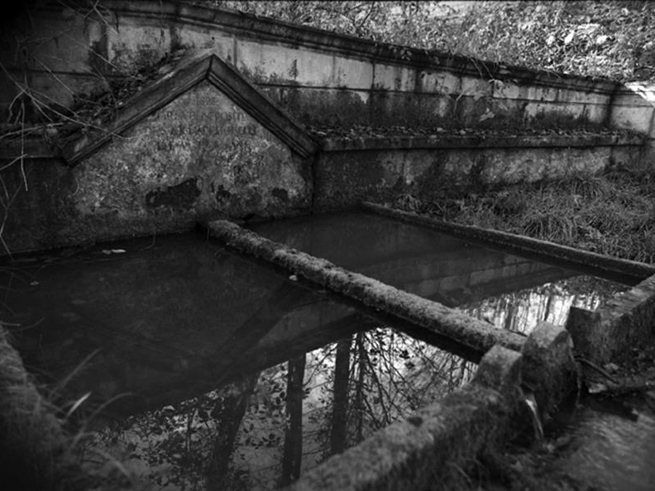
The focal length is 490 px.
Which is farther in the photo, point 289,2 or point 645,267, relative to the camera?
point 289,2

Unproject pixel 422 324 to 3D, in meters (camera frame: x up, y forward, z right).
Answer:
(-0.44, 2.73, 0.53)

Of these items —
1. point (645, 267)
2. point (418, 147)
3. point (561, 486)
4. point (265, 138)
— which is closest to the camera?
point (561, 486)

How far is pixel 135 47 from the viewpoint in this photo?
4.14 m

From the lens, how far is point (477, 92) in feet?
21.9

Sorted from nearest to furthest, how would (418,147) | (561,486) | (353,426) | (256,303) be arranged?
1. (561,486)
2. (353,426)
3. (256,303)
4. (418,147)

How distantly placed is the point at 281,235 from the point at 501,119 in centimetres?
441

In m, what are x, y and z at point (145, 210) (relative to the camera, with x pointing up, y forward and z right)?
(0.30, 4.12, -1.54)

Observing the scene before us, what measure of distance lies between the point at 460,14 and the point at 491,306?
27.0ft

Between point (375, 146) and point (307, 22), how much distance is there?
2.32 meters

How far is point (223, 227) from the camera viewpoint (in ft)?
13.4

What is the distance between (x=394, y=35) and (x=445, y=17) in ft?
7.40

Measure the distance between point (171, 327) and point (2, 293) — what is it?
105 cm

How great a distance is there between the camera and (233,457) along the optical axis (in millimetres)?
1825

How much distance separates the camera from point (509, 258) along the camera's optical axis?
4344 millimetres

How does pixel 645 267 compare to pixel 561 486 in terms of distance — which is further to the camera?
pixel 645 267

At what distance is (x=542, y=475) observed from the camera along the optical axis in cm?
171

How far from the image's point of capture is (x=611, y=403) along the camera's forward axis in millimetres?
2207

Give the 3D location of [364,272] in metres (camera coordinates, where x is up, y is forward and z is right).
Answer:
(-0.21, 3.74, 0.28)

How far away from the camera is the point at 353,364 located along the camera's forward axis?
8.26ft

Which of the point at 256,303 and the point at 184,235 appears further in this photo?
the point at 184,235

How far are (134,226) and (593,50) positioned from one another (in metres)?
9.34

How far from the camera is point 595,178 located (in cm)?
736
